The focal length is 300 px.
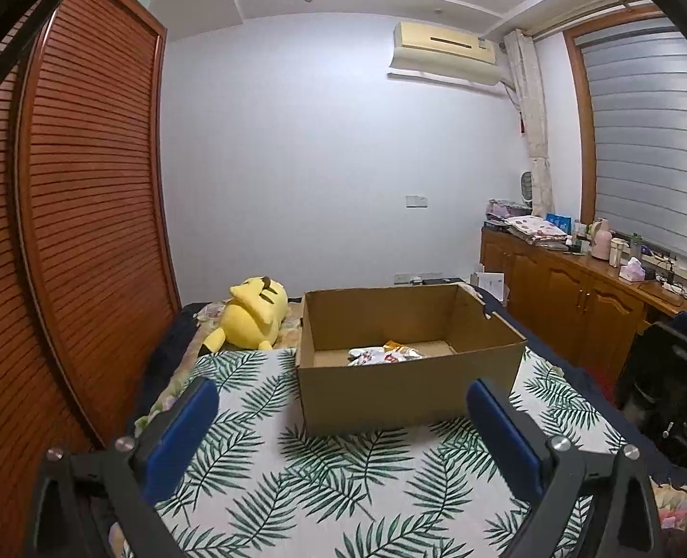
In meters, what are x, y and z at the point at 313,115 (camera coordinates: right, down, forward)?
(-0.210, -1.169, 1.888)

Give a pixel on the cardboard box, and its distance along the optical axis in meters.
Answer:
(408, 394), 0.347 meters

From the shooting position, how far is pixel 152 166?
3.145ft

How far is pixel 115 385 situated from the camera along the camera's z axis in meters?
0.652

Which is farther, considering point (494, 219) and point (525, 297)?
point (494, 219)

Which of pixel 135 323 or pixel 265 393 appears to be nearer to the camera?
pixel 265 393

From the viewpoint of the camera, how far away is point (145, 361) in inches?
33.86

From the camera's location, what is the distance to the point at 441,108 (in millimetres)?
1950

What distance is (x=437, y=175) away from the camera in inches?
83.49

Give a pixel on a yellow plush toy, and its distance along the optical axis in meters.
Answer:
[253, 319], 1.022 meters

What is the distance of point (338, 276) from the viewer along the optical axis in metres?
2.298

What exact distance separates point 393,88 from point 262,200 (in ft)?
4.268

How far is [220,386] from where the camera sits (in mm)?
466

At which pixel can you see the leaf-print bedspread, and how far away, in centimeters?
[347, 495], 27.1 centimeters

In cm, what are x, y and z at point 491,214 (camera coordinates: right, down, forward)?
(119.1, -53.3, 214.1)

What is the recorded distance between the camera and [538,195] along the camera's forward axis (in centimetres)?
179.7

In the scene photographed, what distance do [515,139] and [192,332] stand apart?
2.741 m

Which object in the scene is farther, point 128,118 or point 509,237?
point 509,237

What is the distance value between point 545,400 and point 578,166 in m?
1.970

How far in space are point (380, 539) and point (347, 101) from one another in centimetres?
227.9
